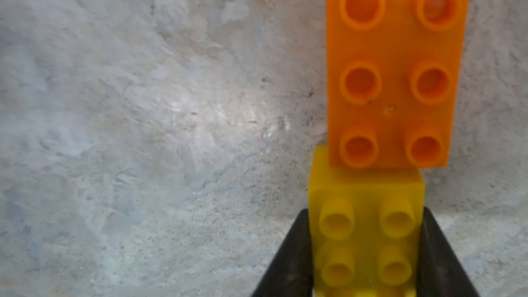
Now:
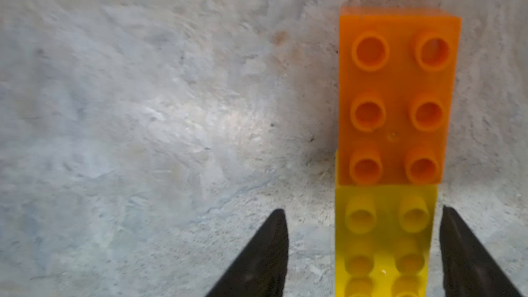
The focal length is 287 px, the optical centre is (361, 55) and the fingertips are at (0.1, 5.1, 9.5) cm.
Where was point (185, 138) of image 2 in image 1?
[167, 103]
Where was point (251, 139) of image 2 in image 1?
[241, 99]
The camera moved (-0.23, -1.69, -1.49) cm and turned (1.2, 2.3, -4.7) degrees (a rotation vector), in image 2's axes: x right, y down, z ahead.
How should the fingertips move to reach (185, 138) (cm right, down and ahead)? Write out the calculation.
In image 1: (167, 103)
Lens distortion: small
Without the rotation = (167, 103) rotated by (-1.2, -2.3, 4.7) degrees = (145, 94)
Parallax in y = 94 - 138 = -44 px
Pixels from centre = 94 - 55 = 39 px
Depth = (focal length × move down - pixels from centre × move ahead) / parallax = (287 × (-1.69) - 39 × (-1.49)) / (-44) = (-485.03 - (-58.11)) / (-44) = -426.92 / (-44) = 9.7 cm
Right of the camera ≈ -6.0 cm
Down from the camera ≈ 2.6 cm
Offset = (right, down, depth) - fingertips = (-6.0, 2.6, 9.7) - (0.1, 5.1, 9.5) = (-6.1, -2.5, 0.2) cm
If I closed now, would that point be between the fingertips? no
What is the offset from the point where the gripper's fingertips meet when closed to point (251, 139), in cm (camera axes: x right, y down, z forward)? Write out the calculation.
In image 1: (241, 99)
Lens distortion: small
Without the rotation = (241, 99) rotated by (-1.2, -2.3, 4.7) degrees = (223, 95)
Parallax in y = 95 - 139 = -44 px
Pixels from centre = 95 - 55 = 40 px
Depth = (focal length × move down - pixels from centre × move ahead) / parallax = (287 × (-1.69) - 40 × (-1.49)) / (-44) = (-485.03 - (-59.6)) / (-44) = -425.43 / (-44) = 9.7 cm
Right of the camera ≈ -3.7 cm
Down from the camera ≈ 2.6 cm
Offset = (right, down, depth) - fingertips = (-3.7, 2.6, 9.7) - (0.1, 5.1, 9.5) = (-3.8, -2.5, 0.2) cm
If I closed now, would that point be between the fingertips? no
